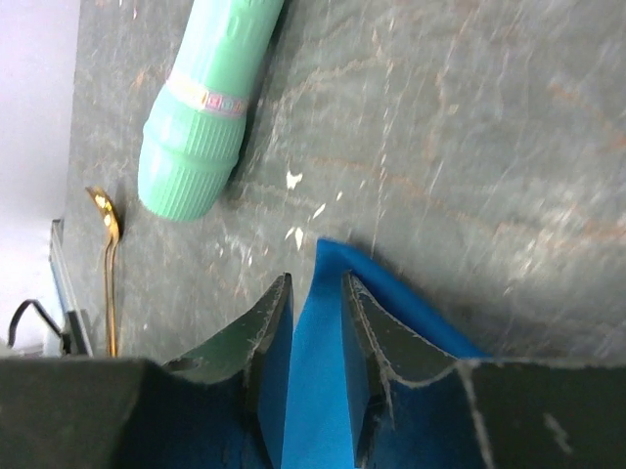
<question>Is the spoon at (109, 256) nearer the camera than the pale green tube at (207, 106), or is it the reverse?</question>
<answer>the pale green tube</answer>
<question>Is the separation between the spot at pixel (88, 170) and the camera under 21 centimetres? Yes or no?</question>
<answer>no</answer>
<question>What is the distance between the camera and the spot at pixel (563, 242)? Roughly is fine.</question>
<answer>10 centimetres</answer>
<question>Estimate the camera's range to the spot at pixel (263, 242). Roughly is fine.</question>
<answer>20 centimetres</answer>
<question>Is the spot at pixel (214, 359) set back farther from the camera than the spot at pixel (304, 435)? Yes or no?</question>
<answer>no</answer>
